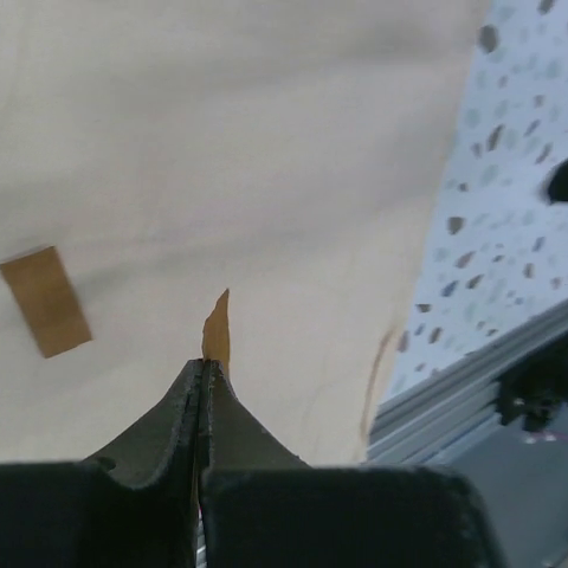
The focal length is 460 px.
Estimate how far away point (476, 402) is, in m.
0.47
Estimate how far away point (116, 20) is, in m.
0.19
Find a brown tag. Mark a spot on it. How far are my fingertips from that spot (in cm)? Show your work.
Where the fingertips would meet: pixel (205, 364), depth ≈ 14.8 cm
Brown tag: pixel (36, 277), depth ≈ 20.8 cm
Ahead = object depth − fingertip depth = 20.8 − 14.8 = 6.0 cm
Right of the fingertips ≈ -8.0 cm
Down from the fingertips ≈ -2.9 cm
Straight-line distance = √(ahead² + right² + down²) = √(6.0² + (-8.0)² + (-2.9)²) = 10.4 cm
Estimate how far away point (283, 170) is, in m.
0.26
